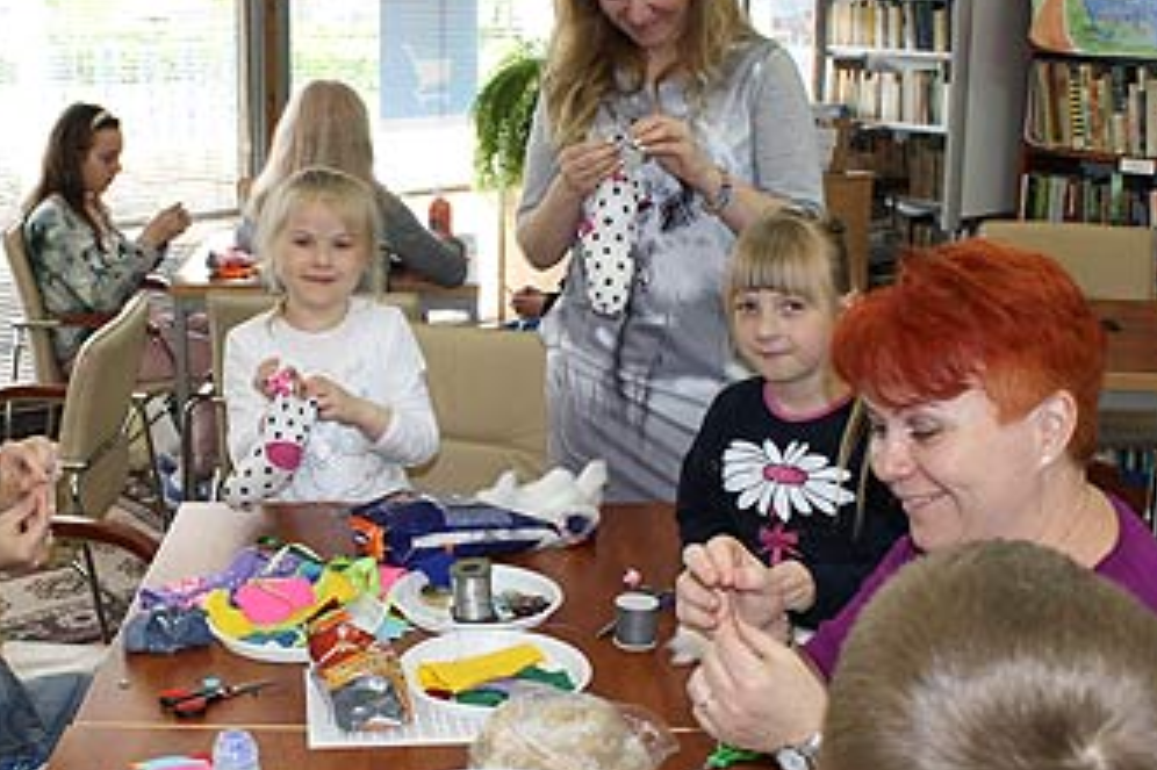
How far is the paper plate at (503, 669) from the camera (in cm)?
224.2
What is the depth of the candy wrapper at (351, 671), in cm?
209.0
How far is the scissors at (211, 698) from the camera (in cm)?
213.7
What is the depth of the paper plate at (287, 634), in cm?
229.3
